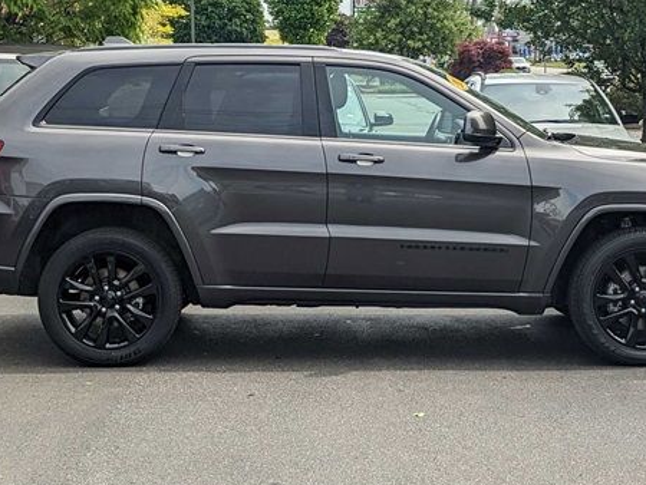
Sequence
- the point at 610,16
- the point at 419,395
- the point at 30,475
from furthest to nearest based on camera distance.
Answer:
the point at 610,16
the point at 419,395
the point at 30,475

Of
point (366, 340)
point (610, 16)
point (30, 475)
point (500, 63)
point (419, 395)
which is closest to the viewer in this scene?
point (30, 475)

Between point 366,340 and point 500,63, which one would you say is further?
point 500,63

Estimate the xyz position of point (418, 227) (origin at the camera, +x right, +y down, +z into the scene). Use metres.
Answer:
(0.54, -0.08, 6.12)

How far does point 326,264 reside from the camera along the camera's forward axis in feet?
20.2

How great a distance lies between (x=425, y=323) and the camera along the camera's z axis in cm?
751

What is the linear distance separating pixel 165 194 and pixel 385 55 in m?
1.62

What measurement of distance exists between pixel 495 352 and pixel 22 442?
296 centimetres

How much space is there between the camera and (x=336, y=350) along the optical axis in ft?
22.1

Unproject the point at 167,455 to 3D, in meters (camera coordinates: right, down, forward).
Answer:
(-0.69, 0.94, 4.89)

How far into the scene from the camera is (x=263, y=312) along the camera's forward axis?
7.87 m

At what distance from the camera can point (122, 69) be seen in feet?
21.0

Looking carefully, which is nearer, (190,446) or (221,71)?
(190,446)

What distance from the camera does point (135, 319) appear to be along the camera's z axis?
247 inches

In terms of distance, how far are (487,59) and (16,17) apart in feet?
111

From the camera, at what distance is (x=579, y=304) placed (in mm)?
6190

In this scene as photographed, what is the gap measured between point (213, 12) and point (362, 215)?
60.8 m

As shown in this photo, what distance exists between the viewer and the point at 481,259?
6.15 metres

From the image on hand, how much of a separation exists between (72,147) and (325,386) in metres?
1.96

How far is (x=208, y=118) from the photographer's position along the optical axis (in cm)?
631

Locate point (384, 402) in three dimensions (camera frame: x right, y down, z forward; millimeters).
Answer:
(316, 826, 5641)

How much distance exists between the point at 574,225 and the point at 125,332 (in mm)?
2625
